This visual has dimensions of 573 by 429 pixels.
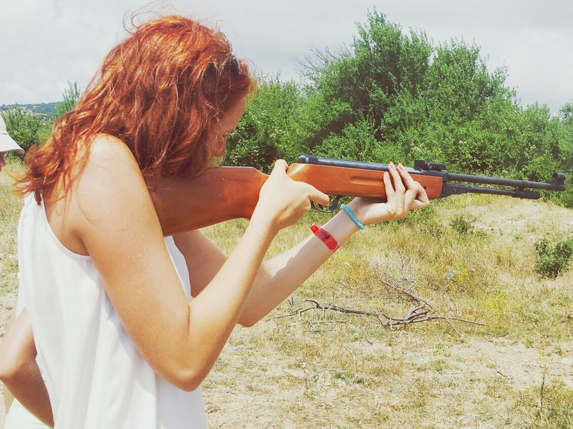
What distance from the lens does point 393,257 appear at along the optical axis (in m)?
9.90

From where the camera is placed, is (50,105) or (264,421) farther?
(50,105)

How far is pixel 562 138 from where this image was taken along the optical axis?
28.7 meters

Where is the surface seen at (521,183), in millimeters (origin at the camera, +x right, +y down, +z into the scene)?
(1172, -153, 2711)

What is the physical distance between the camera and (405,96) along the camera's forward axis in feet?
89.5

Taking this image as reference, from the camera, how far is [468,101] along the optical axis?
89.9ft

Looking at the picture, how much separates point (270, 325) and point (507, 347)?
2826mm

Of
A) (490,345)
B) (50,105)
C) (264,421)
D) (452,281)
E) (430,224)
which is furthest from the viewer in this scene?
(50,105)

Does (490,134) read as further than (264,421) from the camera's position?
Yes

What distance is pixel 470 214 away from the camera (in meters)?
15.7

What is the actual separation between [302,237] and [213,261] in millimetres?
10736

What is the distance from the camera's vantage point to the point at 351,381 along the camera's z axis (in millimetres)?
5275

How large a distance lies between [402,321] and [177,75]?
616 centimetres

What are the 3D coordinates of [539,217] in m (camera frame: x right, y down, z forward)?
(7.23, 0.08, 15.52)

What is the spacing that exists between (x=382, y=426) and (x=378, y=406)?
329 mm

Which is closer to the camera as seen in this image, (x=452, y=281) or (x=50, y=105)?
(x=452, y=281)

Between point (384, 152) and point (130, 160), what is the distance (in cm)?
2304

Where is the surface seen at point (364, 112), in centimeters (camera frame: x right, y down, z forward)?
(410, -535, 2846)

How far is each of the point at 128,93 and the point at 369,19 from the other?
95.4ft

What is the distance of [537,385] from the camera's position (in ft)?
17.0

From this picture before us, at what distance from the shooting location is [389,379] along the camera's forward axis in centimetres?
533

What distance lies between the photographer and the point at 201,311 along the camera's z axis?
1.08 meters

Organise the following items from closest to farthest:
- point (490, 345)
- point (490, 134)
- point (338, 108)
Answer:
point (490, 345) → point (490, 134) → point (338, 108)
